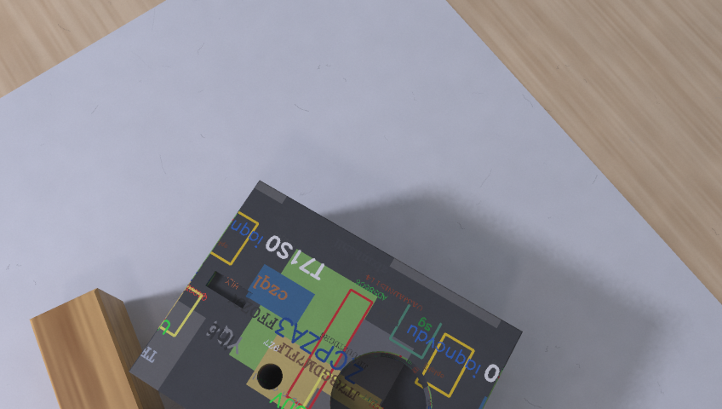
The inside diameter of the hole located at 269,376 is 0.4 inches.
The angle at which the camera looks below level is 72 degrees.
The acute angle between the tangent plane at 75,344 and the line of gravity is 90 degrees.
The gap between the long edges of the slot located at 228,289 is 0.3 inches.
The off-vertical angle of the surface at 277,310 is 90 degrees.
